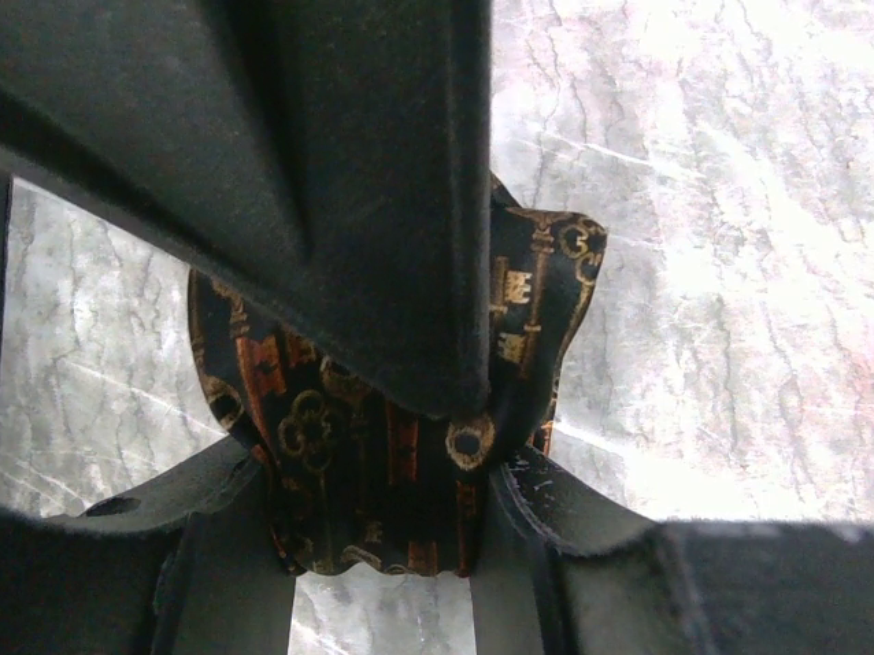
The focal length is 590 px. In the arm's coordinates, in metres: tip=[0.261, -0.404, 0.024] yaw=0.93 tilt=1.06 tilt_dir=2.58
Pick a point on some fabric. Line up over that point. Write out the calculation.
Fabric: at (378, 466)
Spot straight below the gripper: (390, 401)
Gap right in the picture ≈ 0.005 m, after correcting for the viewing angle (in raw pixels, the point is left of the landing spot)
Gap up in the picture ≈ -0.014 m
Picture right, in the arm's axes = (cos(yaw), sin(yaw)) = (cos(0.93), sin(0.93)) = (0.598, 0.802)
Picture up, in the arm's axes = (-sin(yaw), cos(yaw)) = (-0.802, 0.598)
Move = gap right · picture right + gap up · picture up = 0.005 · (0.598, 0.802) + (-0.014) · (-0.802, 0.598) = (0.014, -0.004) m
Goal = tip + move = (0.261, -0.404) + (0.014, -0.004) = (0.275, -0.408) m
Distance to move = √(0.014² + (-0.004)²) = 0.015 m
Lined up before the move (within 0.02 m)? 0.015 < 0.02, so yes
